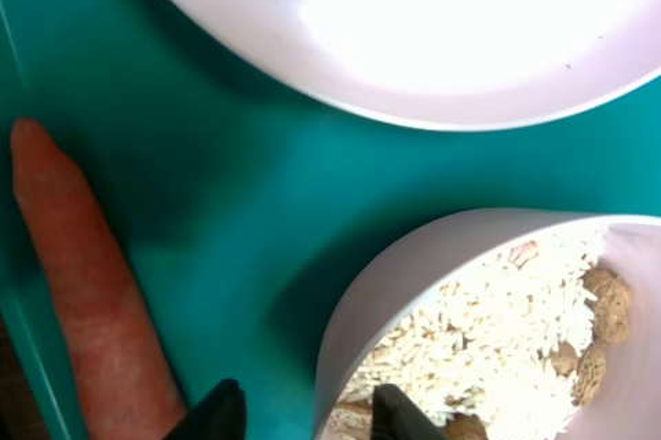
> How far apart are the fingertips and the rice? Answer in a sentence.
The fingertips are 0.051 metres from the rice.
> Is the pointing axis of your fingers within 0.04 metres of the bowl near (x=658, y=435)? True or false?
False.
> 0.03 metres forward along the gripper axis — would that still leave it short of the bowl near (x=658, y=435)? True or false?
False.
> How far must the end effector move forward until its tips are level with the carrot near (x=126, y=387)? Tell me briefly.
Something like 0.013 metres.
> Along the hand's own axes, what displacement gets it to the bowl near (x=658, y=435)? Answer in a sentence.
Shift 0.093 metres right, 0.024 metres down and 0.012 metres forward.
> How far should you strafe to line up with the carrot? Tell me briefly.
Maybe 0.045 metres left.
